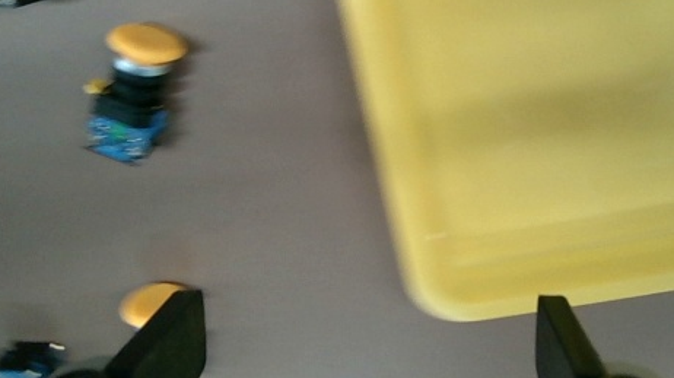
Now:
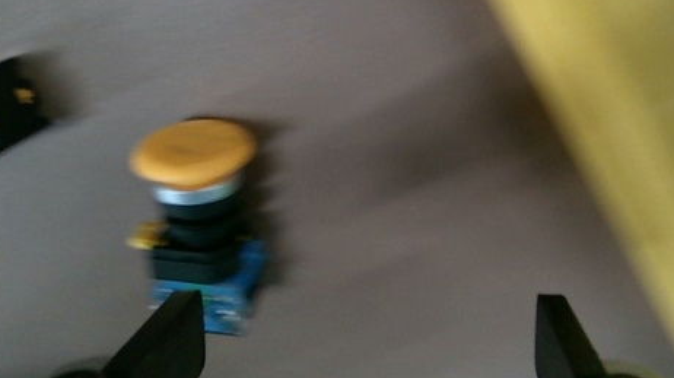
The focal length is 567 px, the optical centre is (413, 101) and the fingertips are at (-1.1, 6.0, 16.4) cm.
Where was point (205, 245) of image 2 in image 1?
[135, 101]
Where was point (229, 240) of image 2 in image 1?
[149, 105]
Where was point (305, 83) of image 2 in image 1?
[227, 26]
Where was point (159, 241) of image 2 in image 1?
[103, 91]
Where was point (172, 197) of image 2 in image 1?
[123, 66]
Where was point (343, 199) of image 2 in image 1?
[227, 106]
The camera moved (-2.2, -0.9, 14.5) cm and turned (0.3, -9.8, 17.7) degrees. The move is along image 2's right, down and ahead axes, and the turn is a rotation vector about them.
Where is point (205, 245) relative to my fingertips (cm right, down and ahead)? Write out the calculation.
Match in image 1: (135, 101)
Lens distortion: small
With the camera's turn undone = (135, 101) rotated by (-0.3, 9.8, -17.7) degrees = (258, 169)
Disparity in y = 169 − 245 = -76 px
Pixels from centre = 169 − 101 = 68 px
Depth = (focal length × move down − pixels from centre × move ahead) / disparity = (567 × (-0.9) − 68 × 14.5) / (-76) = (-510.3 − 986) / (-76) = -1496.3 / (-76) = 19.7 cm
Right of the camera = (x − centre x) × depth / focal length = (205 − 413) × 19.7 / 567 = -7.2 cm
Down from the camera = (y − centre y) × depth / focal length = (245 − 101) × 19.7 / 567 = 5.0 cm
Offset = (right, down, depth) − fingertips = (-7.2, 5.0, 19.7) − (-1.1, 6.0, 16.4) = (-6.1, -1.0, 3.3) cm
Between the fingers? no
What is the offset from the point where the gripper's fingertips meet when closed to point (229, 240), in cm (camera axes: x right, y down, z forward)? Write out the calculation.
Match in image 1: (149, 105)
Lens distortion: small
With the camera's turn undone = (149, 105) rotated by (-0.3, 9.8, -17.7) degrees = (271, 169)
Disparity in y = 169 − 240 = -71 px
Pixels from centre = 169 − 101 = 68 px
Depth = (focal length × move down − pixels from centre × move ahead) / disparity = (567 × (-0.9) − 68 × 14.5) / (-71) = (-510.3 − 986) / (-71) = -1496.3 / (-71) = 21.1 cm
Right of the camera = (x − centre x) × depth / focal length = (229 − 413) × 21.1 / 567 = -6.8 cm
Down from the camera = (y − centre y) × depth / focal length = (240 − 101) × 21.1 / 567 = 5.2 cm
Offset = (right, down, depth) − fingertips = (-6.8, 5.2, 21.1) − (-1.1, 6.0, 16.4) = (-5.7, -0.8, 4.7) cm
Between the fingers? no
